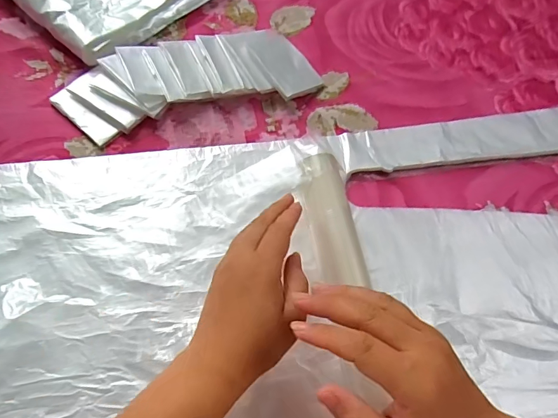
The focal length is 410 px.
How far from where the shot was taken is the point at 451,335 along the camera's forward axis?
14.59 inches

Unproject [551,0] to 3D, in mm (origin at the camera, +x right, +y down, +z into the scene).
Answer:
(364, -281, 580)

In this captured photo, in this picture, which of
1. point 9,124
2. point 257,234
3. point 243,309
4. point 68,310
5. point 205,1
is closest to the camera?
point 243,309

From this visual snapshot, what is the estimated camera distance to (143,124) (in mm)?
427

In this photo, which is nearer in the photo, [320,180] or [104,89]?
[320,180]

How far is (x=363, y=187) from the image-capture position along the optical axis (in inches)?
16.92

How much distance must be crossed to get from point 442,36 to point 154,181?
0.405m

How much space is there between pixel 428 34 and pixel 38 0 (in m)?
0.465

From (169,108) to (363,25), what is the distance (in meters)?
0.272

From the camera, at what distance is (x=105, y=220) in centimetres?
37.3

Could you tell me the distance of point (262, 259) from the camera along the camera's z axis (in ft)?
0.926

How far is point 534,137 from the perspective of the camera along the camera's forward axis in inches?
18.52

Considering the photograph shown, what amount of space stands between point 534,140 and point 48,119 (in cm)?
52.7

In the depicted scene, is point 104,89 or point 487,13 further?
point 487,13

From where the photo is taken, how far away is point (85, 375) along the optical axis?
318mm

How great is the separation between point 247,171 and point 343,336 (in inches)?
8.00

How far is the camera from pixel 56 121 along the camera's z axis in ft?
1.369

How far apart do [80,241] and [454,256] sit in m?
0.350

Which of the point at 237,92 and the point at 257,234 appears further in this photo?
the point at 237,92

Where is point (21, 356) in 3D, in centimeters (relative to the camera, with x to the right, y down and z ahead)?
(-20.7, 11.9, 31.3)

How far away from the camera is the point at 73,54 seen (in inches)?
17.45

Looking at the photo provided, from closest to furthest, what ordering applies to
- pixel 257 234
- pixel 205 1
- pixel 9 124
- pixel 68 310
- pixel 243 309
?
pixel 243 309
pixel 257 234
pixel 68 310
pixel 9 124
pixel 205 1

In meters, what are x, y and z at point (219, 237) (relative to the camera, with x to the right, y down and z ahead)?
(-0.057, 0.027, 0.379)
